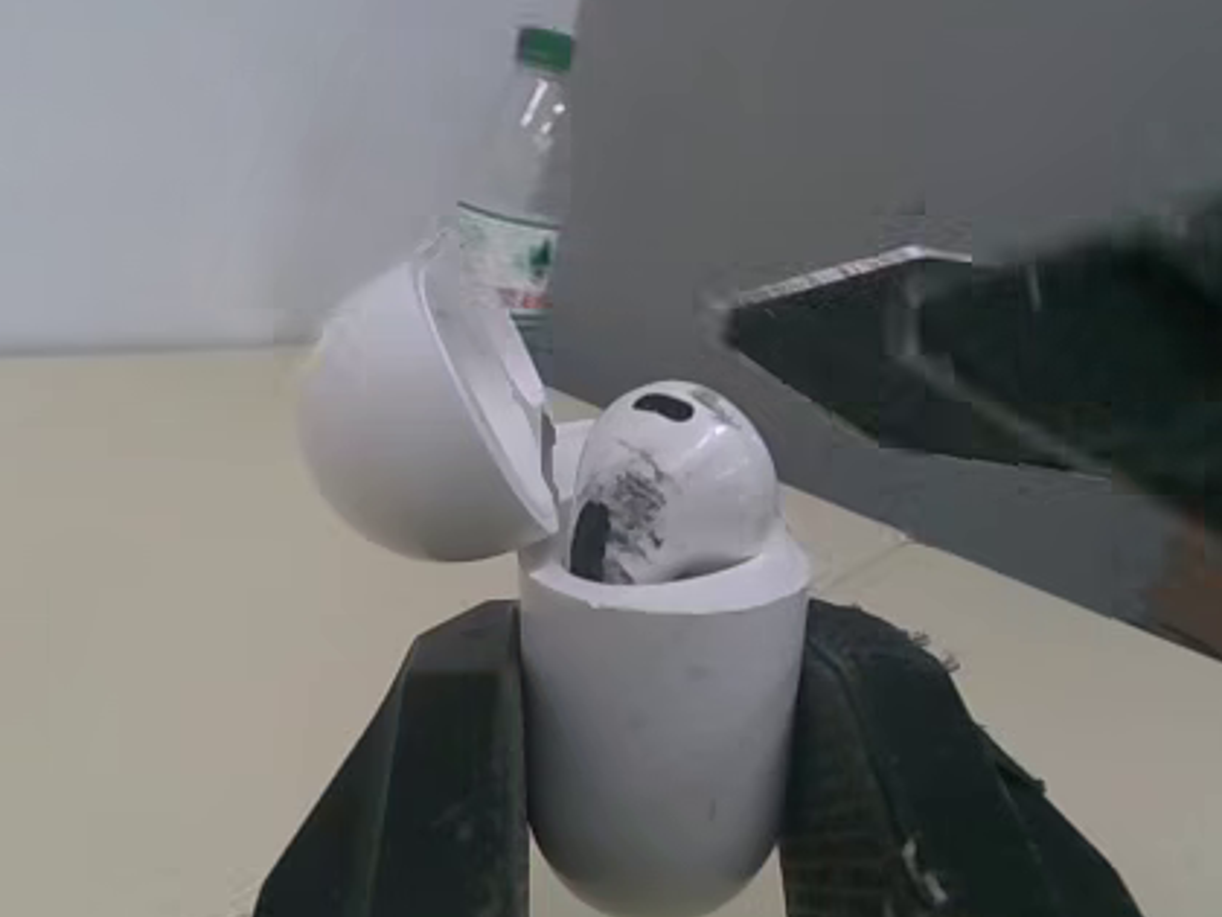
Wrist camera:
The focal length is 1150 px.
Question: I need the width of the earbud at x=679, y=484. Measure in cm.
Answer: 1.3 cm

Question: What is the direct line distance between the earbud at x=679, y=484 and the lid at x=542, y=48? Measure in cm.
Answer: 65.5 cm

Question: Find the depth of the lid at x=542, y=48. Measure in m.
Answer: 0.665 m

